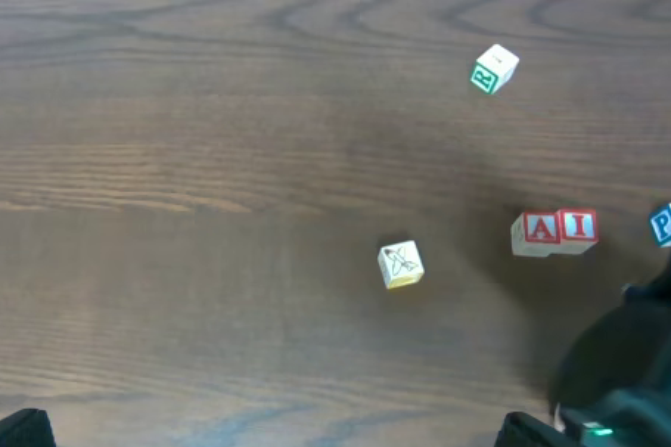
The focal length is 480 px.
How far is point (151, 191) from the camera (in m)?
0.50
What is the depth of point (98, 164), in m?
0.52
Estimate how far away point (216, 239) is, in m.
0.47
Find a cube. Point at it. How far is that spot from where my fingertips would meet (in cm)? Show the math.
Where the fingertips would meet: pixel (264, 435), depth ≈ 9.5 cm
Cube: pixel (496, 65), depth ≈ 47.1 cm
Forward = object depth - fingertip depth = 47.1 - 9.5 = 37.6 cm
Right of the fingertips ≈ 22.5 cm
Down from the fingertips ≈ -23.2 cm
Distance = √(forward² + right² + down²) = √(37.6² + 22.5² + (-23.2)²) = 49.6 cm
